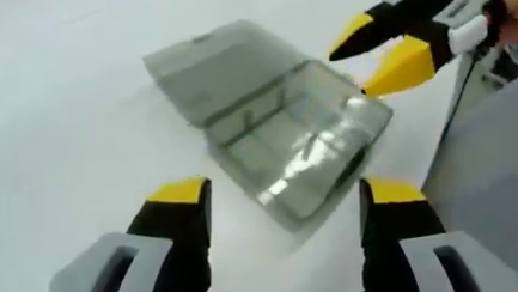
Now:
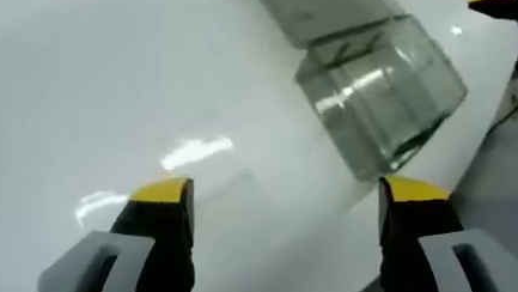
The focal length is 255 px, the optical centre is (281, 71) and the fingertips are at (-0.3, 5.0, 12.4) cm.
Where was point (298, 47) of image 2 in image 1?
[199, 129]
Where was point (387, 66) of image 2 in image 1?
[306, 114]
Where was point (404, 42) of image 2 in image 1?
[316, 86]
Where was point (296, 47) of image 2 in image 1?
[198, 129]
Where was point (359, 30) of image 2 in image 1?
[258, 94]
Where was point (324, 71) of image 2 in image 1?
[228, 146]
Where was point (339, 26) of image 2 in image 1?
[233, 98]
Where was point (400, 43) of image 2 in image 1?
[312, 89]
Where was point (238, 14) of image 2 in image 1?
[146, 112]
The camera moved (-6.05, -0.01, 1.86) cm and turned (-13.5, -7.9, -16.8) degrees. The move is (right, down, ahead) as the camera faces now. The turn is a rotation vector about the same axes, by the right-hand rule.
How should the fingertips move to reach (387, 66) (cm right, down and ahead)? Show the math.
In image 1: (306, 114)
Lens distortion: too large to triangulate
Depth by eye ≈ 27.1 cm
Right of the camera ≈ 12.0 cm
Down from the camera ≈ -0.6 cm
Offset = (right, down, depth) − fingertips = (12.0, -0.6, 27.1) − (-0.3, 5.0, 12.4) = (12.3, -5.6, 14.7) cm
Between the fingers? no
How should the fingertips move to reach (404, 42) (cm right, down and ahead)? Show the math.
In image 1: (316, 86)
Lens distortion: too large to triangulate
Depth by eye ≈ 27.9 cm
Right of the camera ≈ 14.8 cm
Down from the camera ≈ -3.5 cm
Offset = (right, down, depth) − fingertips = (14.8, -3.5, 27.9) − (-0.3, 5.0, 12.4) = (15.1, -8.5, 15.5) cm
Between the fingers? no
